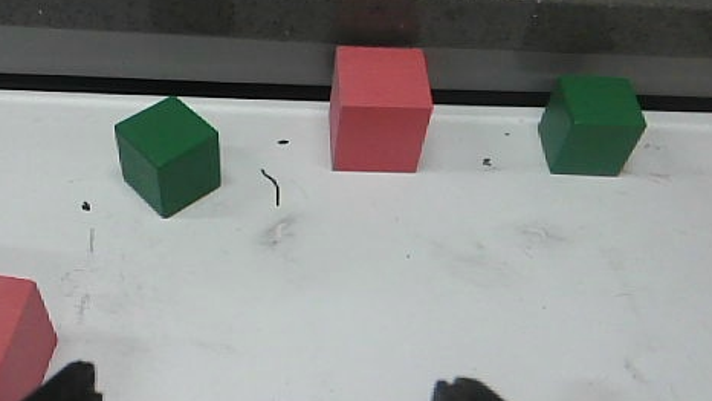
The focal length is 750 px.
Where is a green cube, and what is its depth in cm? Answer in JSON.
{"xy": [167, 146], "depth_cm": 45.7}
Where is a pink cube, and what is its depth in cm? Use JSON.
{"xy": [381, 104], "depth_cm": 47.0}
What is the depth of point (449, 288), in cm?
46.1
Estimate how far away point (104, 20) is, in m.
0.51
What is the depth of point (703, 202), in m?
0.51
